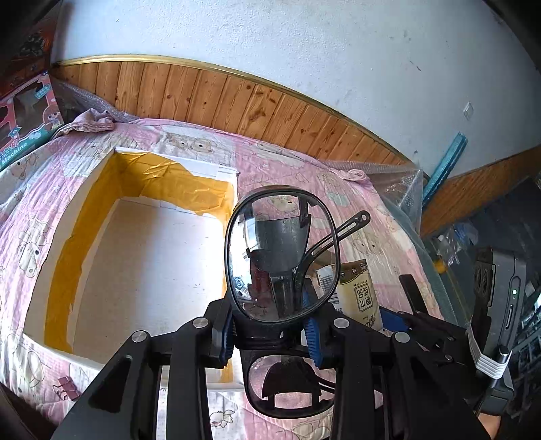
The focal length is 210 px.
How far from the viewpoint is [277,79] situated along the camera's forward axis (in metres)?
0.529

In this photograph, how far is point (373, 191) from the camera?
2.622ft

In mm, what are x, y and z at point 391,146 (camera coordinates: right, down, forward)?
(544, -372, 766)

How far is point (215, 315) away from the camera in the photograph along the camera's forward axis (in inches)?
3.28

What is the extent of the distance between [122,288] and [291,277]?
10.98 inches

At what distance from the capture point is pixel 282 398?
23.0cm

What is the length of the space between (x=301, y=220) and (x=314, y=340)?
0.055 metres

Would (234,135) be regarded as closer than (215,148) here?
No

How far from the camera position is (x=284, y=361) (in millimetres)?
92

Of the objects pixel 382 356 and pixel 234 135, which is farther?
pixel 234 135

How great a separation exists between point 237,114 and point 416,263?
82.3 centimetres

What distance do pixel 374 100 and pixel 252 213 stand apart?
79.7 cm

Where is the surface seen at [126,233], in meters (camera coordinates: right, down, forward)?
(-0.248, 0.006, 0.296)

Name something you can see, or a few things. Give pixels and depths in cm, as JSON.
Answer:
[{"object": "pink quilt", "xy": [304, 169], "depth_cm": 71.9}, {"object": "open cardboard box", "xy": [135, 257], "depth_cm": 28.0}]

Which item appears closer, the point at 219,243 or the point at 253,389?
the point at 253,389

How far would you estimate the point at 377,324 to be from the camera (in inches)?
6.36

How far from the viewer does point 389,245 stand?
630 millimetres

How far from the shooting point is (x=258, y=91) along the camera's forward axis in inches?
21.62
